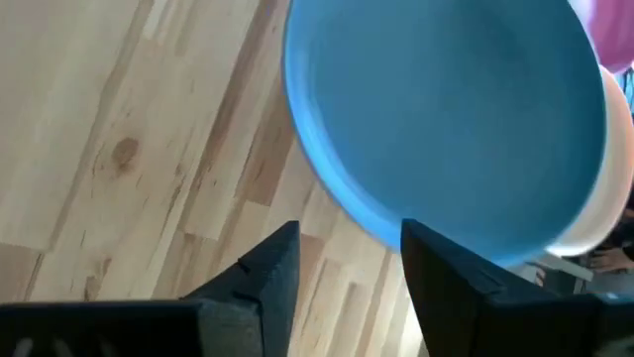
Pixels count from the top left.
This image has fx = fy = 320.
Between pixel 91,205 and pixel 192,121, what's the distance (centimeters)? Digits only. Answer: 11.9
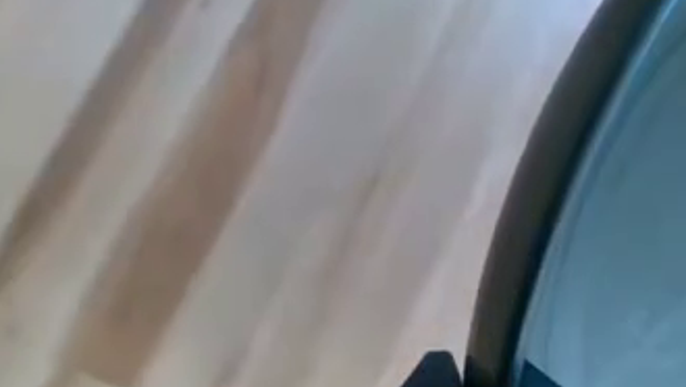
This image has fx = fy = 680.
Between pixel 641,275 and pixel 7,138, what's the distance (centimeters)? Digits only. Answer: 28.3
